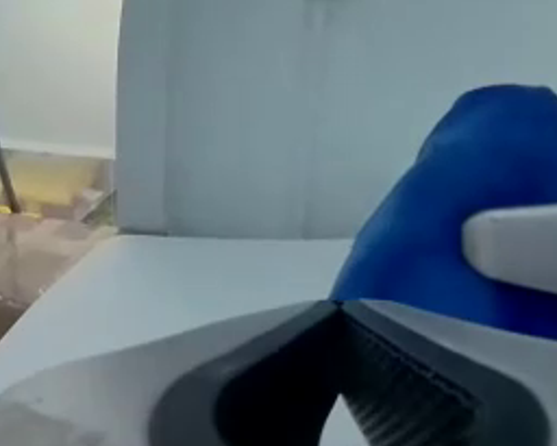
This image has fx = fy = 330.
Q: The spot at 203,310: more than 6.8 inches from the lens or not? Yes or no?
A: yes
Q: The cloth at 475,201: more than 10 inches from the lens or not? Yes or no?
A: no
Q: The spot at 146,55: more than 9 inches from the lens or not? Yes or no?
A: yes
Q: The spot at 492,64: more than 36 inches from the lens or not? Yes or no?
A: no
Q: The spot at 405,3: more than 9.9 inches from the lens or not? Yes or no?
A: yes
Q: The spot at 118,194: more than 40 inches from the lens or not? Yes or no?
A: no
